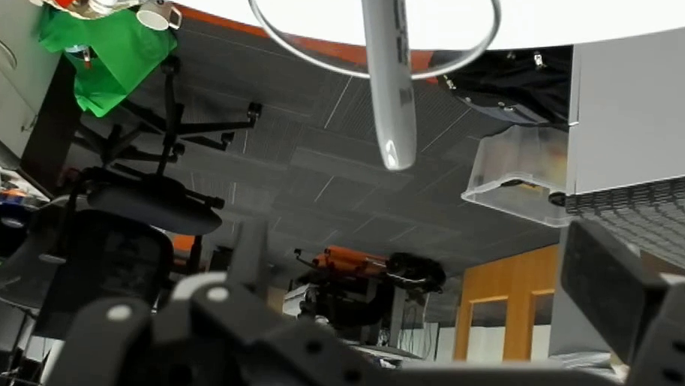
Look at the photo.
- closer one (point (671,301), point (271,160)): point (671,301)
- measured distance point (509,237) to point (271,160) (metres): 1.6
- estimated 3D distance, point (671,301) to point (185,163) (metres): 3.4
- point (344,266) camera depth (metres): 5.2
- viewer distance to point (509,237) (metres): 3.6
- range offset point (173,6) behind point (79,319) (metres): 1.6
